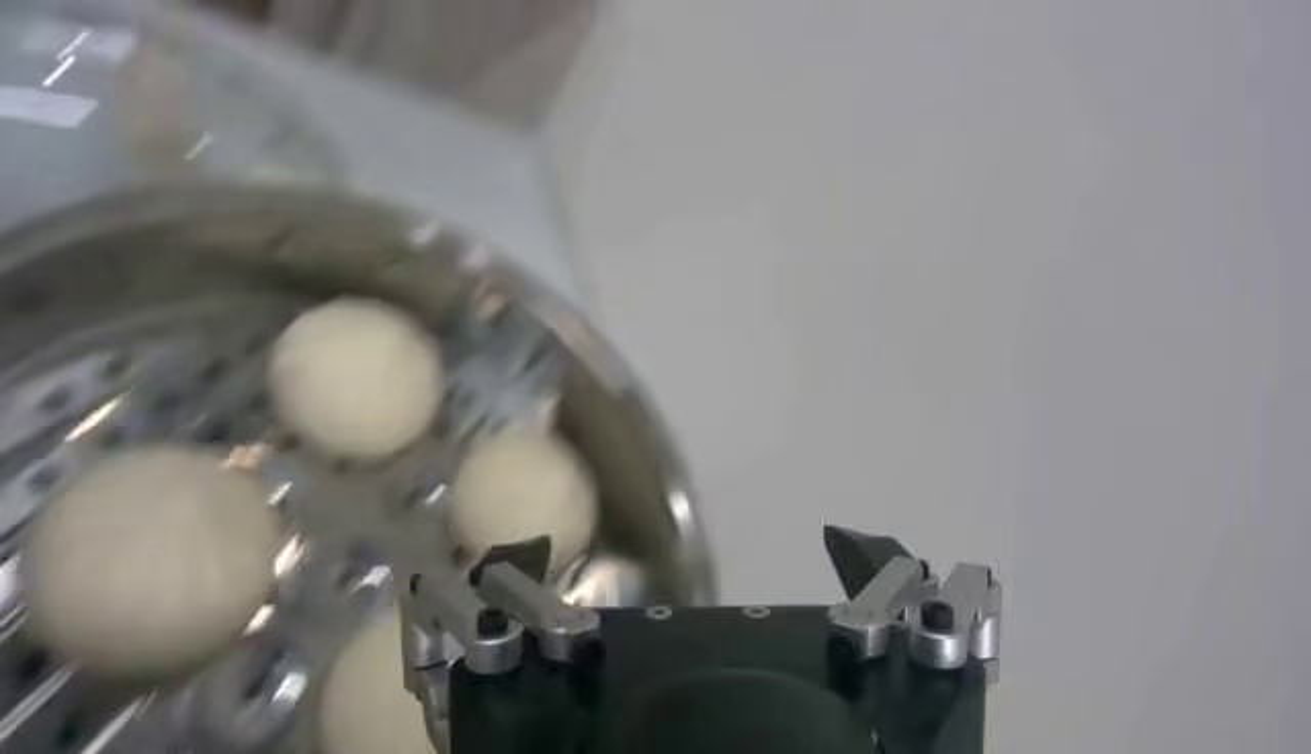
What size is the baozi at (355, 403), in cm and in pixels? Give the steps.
Physical size ~ 7.8 cm
Edges: (355, 298), (355, 462)
Apparent size = 462 - 298 = 164 px
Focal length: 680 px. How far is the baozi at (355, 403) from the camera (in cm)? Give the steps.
Depth = focal length * physical size / apparent size = 680 * 7.8 / 164 = 32.3 cm
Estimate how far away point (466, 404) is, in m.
0.366
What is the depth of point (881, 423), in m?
0.469
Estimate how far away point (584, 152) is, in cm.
75.6
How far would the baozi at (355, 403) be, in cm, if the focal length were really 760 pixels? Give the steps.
Depth = focal length * physical size / apparent size = 760 * 7.8 / 164 = 36.1 cm
